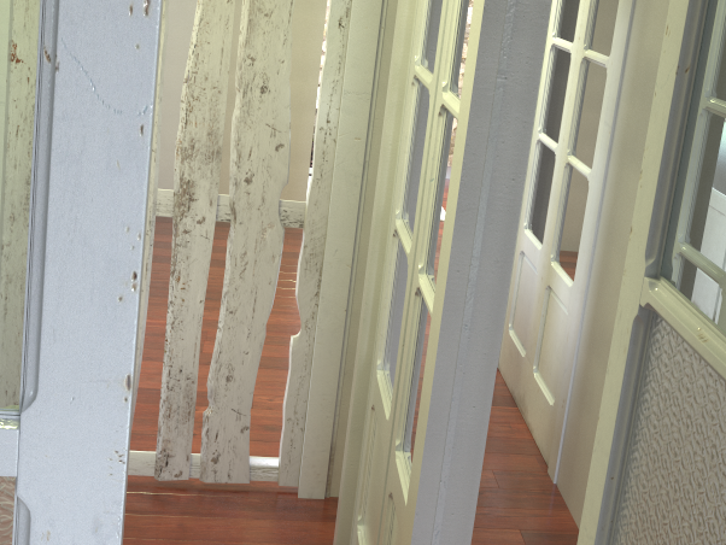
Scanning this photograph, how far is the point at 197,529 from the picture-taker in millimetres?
3639

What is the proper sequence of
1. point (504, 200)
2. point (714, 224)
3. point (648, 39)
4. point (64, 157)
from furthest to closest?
1. point (648, 39)
2. point (504, 200)
3. point (714, 224)
4. point (64, 157)

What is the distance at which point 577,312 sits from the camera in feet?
13.2

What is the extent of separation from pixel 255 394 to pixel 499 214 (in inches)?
114

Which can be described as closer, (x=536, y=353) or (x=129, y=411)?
(x=129, y=411)

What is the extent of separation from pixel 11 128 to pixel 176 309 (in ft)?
10.1

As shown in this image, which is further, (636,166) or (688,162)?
(636,166)

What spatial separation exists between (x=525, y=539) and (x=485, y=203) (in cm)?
216

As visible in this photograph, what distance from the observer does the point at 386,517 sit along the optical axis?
2743mm

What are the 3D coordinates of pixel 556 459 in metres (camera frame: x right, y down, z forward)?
(0.75, 0.72, 4.16)

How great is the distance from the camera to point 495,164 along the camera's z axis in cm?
190

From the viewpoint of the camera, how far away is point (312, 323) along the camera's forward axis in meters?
3.75

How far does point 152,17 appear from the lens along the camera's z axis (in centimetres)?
63

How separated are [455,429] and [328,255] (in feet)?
5.37

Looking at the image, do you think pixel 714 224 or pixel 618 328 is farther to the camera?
pixel 618 328

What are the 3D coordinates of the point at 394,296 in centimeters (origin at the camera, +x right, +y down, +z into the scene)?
(9, 7, 309)

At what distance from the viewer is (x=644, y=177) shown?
4.00 feet

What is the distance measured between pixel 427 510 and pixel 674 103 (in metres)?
1.17

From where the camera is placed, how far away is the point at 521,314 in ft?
16.1

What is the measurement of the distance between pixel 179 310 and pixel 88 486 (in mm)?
3008

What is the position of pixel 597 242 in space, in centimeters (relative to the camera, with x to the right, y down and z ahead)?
(86, -11, 387)

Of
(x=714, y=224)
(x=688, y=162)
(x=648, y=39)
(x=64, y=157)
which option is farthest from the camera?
(x=648, y=39)

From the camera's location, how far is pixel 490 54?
184 centimetres
